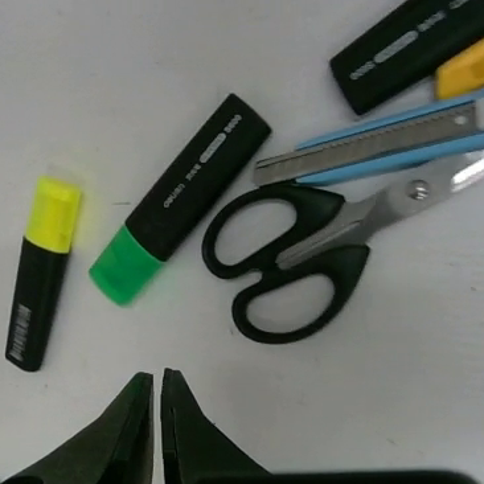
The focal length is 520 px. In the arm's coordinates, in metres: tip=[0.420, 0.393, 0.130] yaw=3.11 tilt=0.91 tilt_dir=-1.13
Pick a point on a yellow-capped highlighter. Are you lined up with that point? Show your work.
Yellow-capped highlighter: at (46, 243)
Where the gripper would land if lowered straight down: (263, 343)
Offset right in the picture ≈ -0.110 m
Offset up in the picture ≈ 0.045 m
Picture right, in the arm's axes = (cos(yaw), sin(yaw)) = (cos(3.11), sin(3.11)) = (-1.000, 0.032)
Picture up, in the arm's axes = (-sin(yaw), cos(yaw)) = (-0.032, -1.000)
Move = offset right × picture right + offset up × picture up = -0.110 × (-1.000, 0.032) + 0.045 × (-0.032, -1.000) = (0.109, -0.049) m
Target = tip + move = (0.420, 0.393) + (0.109, -0.049) = (0.529, 0.344) m
Distance to move = √(0.109² + (-0.049)²) = 0.120 m
Lined up (within 0.02 m)? 0.120 ≥ 0.02, so no
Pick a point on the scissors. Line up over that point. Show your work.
Scissors: at (331, 230)
Where the gripper would land if lowered straight down: (263, 343)
Offset right in the picture ≈ 0.027 m
Offset up in the picture ≈ 0.046 m
Picture right, in the arm's axes = (cos(yaw), sin(yaw)) = (cos(3.11), sin(3.11)) = (-1.000, 0.032)
Picture up, in the arm's axes = (-sin(yaw), cos(yaw)) = (-0.032, -1.000)
Move = offset right × picture right + offset up × picture up = 0.027 × (-1.000, 0.032) + 0.046 × (-0.032, -1.000) = (-0.028, -0.045) m
Target = tip + move = (0.420, 0.393) + (-0.028, -0.045) = (0.392, 0.348) m
Distance to move = √((-0.028)² + (-0.045)²) = 0.053 m
Lined up to begin with (within 0.02 m)? 0.053 ≥ 0.02, so no
